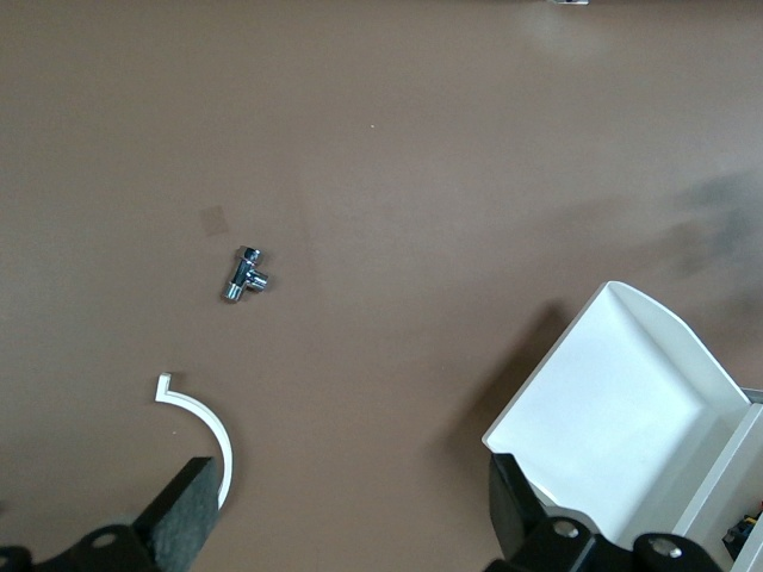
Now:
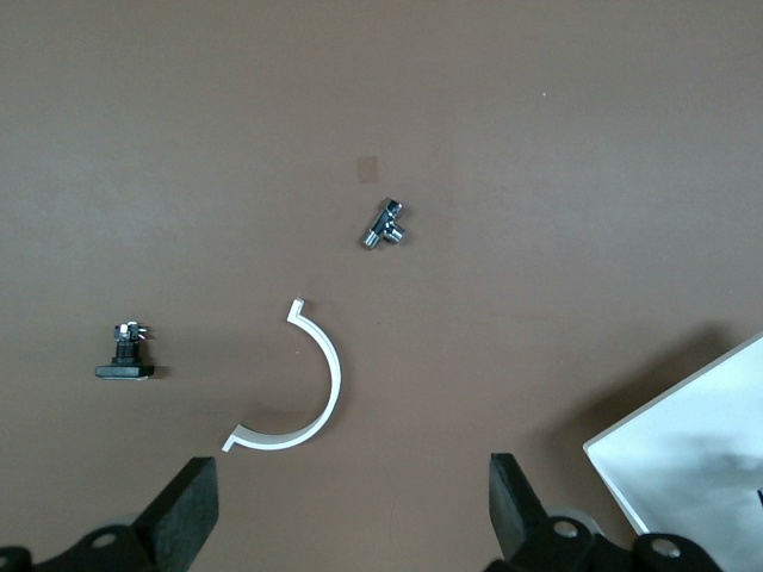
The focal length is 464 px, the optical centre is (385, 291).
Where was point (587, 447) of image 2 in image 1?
[486, 439]
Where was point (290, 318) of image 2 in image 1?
[158, 397]
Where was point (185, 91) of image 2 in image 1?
out of view
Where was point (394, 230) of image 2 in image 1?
[256, 278]
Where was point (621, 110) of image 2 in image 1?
[440, 133]
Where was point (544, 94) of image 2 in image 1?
[372, 126]
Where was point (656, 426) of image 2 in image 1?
[534, 402]
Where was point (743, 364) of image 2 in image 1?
[582, 330]
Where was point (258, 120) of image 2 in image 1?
[72, 185]
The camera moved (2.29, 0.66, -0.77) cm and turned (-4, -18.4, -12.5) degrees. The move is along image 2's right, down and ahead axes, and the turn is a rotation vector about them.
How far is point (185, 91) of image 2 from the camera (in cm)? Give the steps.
In image 1: out of view, so can't triangulate
Depth by eye ≈ 51.5 cm
